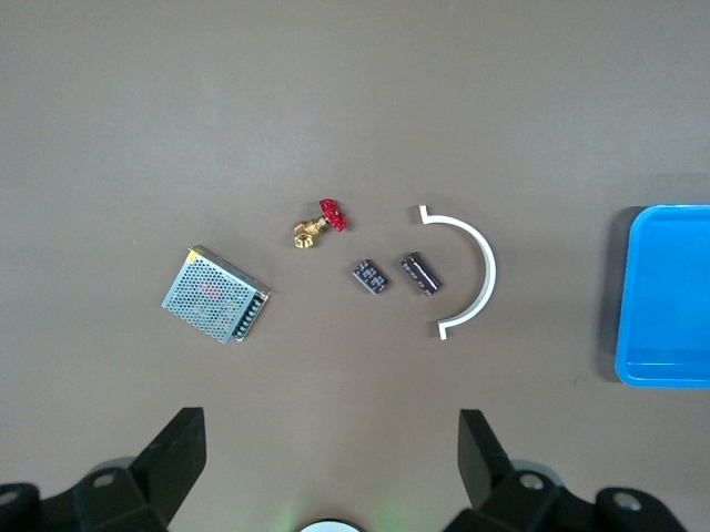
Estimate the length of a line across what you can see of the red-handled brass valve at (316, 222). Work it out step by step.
Real size ~ 7.2 cm
Opposite edges: (295, 233), (339, 211)
Size in the image = sqrt((339 - 295)**2 + (233 - 211)**2) = 49 px
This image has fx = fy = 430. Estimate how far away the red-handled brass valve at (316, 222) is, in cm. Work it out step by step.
Distance from the camera = focal length * real size / size in the image = 430 * 7.2 / 49 = 63.2 cm
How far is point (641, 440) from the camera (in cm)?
66.9
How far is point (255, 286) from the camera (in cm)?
62.8
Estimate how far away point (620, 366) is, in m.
0.62
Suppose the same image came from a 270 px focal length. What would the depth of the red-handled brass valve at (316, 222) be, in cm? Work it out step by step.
Distance from the camera = focal length * real size / size in the image = 270 * 7.2 / 49 = 39.7 cm
